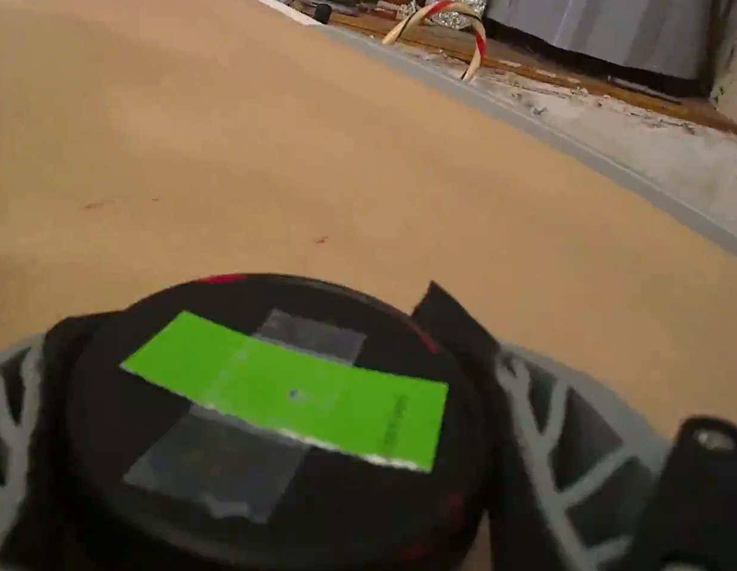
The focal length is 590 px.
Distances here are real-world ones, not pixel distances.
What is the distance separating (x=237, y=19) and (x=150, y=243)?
0.260 m

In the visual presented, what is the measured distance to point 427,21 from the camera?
1.399 metres

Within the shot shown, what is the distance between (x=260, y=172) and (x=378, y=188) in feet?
0.144

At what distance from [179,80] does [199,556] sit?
0.230 metres

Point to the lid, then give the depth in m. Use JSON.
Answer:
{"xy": [283, 450], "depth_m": 0.085}

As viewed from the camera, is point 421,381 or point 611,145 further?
point 611,145

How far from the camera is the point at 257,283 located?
0.118 meters

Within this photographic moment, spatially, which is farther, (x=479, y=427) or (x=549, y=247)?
(x=549, y=247)

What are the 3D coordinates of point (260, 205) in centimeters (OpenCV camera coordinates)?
(-3.4, -2.5, 18.3)

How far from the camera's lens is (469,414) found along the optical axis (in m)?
0.097

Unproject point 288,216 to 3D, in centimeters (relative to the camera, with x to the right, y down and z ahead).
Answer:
(-2.4, -2.1, 18.2)

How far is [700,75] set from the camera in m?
1.494

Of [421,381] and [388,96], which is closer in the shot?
[421,381]

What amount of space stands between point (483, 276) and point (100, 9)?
0.281 m

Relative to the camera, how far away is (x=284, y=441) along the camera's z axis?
0.283 ft

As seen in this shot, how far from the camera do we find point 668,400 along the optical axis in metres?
0.160

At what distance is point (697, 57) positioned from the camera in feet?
4.703

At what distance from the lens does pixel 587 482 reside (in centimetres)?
7.9
